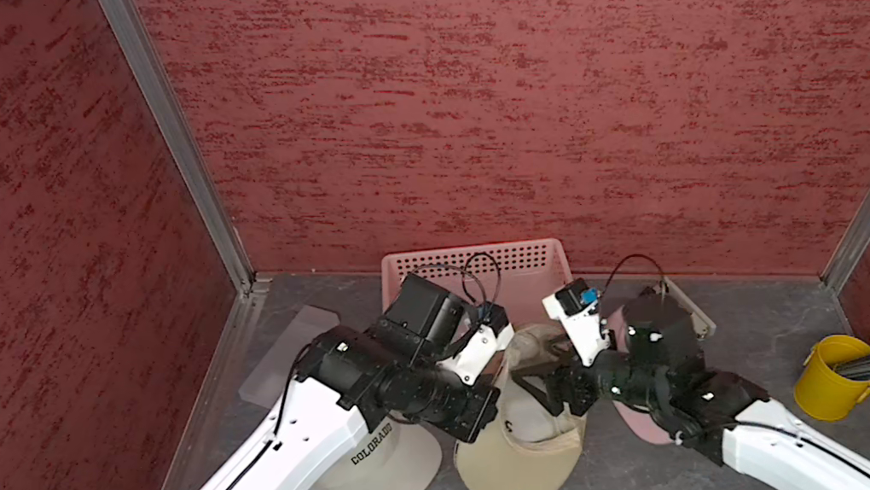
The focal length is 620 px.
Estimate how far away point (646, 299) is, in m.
0.65
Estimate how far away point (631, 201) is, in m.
1.13
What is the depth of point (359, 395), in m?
0.48
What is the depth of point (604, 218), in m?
1.16
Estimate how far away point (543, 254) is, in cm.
121.3
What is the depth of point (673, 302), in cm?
62.9
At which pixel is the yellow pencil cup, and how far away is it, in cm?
(827, 393), 97.4 cm
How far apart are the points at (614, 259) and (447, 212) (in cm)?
35.0
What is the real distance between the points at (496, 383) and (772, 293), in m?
0.74
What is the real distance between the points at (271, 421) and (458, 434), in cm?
21.9
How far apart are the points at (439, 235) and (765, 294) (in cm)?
65.0
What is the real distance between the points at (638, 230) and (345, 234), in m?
0.56
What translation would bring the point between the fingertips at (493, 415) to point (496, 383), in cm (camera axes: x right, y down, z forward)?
0.5, -3.9, -1.4
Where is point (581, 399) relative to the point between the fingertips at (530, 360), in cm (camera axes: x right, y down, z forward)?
5.6, 4.0, -8.1
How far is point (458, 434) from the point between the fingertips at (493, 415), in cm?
10.7
